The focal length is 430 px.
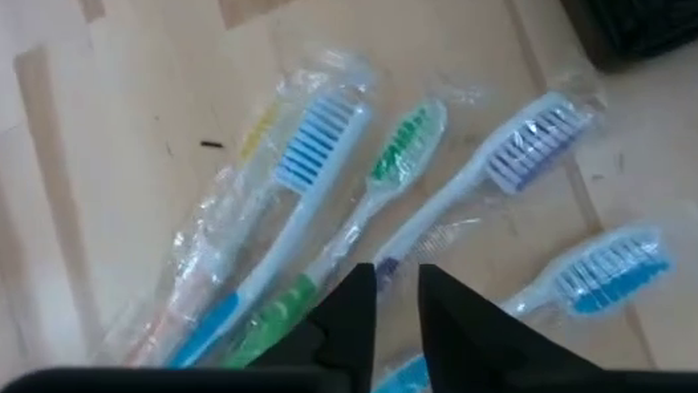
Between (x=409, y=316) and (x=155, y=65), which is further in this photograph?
(x=155, y=65)

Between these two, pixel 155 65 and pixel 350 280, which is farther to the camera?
pixel 155 65

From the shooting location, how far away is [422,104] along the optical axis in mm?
134

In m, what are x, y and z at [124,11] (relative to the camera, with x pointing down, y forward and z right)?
(-0.068, 0.161, -0.083)

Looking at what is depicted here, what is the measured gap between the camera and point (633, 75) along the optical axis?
12.2 cm

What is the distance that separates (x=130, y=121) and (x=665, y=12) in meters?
0.166

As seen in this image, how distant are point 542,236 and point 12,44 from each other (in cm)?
20.7

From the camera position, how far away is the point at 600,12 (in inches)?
4.44

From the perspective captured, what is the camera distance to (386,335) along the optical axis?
13.1cm

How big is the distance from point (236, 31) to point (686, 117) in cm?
14.1

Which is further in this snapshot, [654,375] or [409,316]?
[409,316]

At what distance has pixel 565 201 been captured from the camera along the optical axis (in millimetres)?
124

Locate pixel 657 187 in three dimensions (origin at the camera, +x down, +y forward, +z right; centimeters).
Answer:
(-0.2, 11.9, 8.7)

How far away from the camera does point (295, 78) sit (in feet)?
0.474

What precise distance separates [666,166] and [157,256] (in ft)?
0.532

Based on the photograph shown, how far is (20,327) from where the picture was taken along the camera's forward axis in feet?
0.528

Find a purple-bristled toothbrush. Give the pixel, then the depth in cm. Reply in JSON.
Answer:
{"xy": [528, 146], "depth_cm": 12.1}

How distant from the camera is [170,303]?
0.486ft
